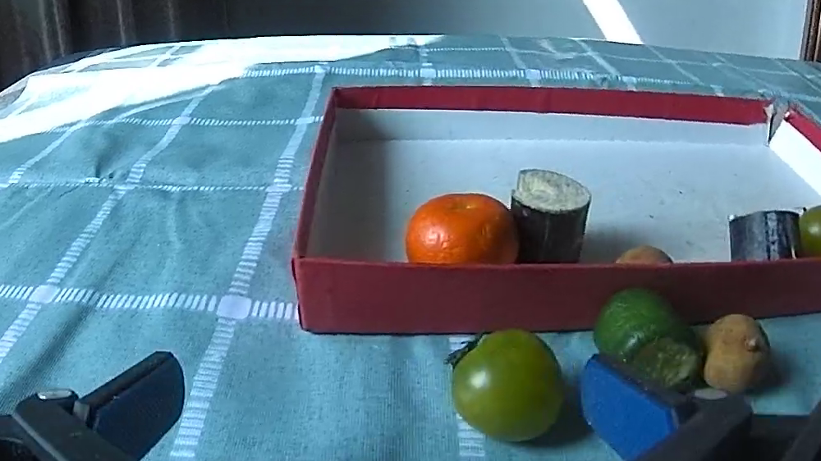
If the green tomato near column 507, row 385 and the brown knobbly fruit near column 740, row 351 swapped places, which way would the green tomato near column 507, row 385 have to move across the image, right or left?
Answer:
right
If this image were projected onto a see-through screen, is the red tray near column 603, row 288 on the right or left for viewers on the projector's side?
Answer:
right
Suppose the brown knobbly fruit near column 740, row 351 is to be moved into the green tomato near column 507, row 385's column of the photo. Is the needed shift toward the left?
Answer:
yes
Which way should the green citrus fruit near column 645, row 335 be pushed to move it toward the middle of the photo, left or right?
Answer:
left
